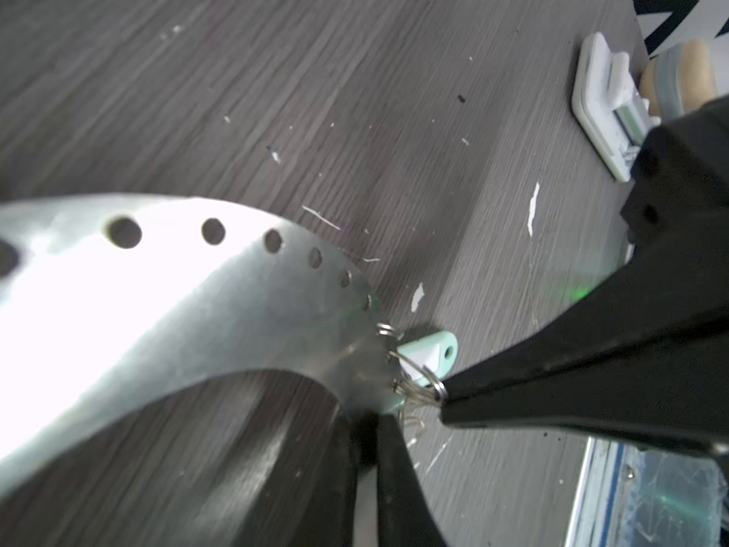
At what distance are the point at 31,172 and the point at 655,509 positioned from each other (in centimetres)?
52.2

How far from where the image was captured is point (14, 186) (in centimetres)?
7.0

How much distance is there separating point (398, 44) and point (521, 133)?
10.0 centimetres

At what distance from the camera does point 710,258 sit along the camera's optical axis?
0.207ft

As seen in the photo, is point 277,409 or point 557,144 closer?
point 277,409

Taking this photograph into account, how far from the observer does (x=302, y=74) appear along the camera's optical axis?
0.107m

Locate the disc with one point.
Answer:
(152, 307)

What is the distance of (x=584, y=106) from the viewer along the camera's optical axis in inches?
8.45

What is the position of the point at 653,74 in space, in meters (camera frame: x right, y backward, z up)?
(0.277, -0.286, 0.179)

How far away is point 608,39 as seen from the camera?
10.30 inches

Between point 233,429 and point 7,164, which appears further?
point 233,429

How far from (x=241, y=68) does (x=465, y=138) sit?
4.37 inches

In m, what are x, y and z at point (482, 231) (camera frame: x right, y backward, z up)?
(0.065, -0.166, 0.022)

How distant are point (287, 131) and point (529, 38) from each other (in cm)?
18.4

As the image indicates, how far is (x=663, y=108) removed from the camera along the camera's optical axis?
0.932 ft

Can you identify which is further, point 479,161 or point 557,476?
point 557,476

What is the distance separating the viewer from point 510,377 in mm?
81

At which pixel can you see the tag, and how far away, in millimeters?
[429, 348], 136 millimeters

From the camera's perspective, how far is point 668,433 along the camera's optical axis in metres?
0.064
